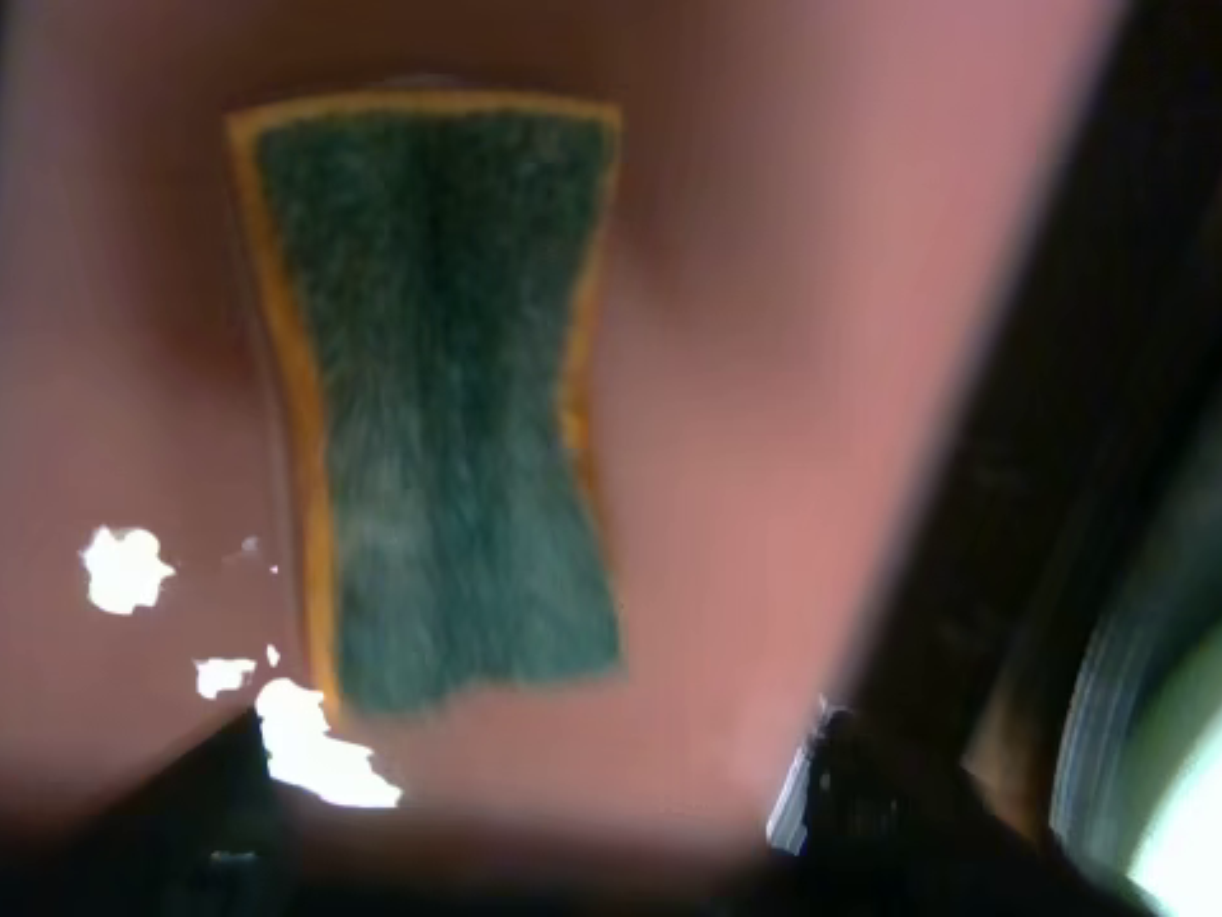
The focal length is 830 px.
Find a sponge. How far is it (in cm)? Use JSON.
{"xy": [426, 192], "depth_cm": 9.9}
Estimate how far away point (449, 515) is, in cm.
11.3
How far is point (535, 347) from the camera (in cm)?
10.8
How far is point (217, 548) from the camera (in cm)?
13.1
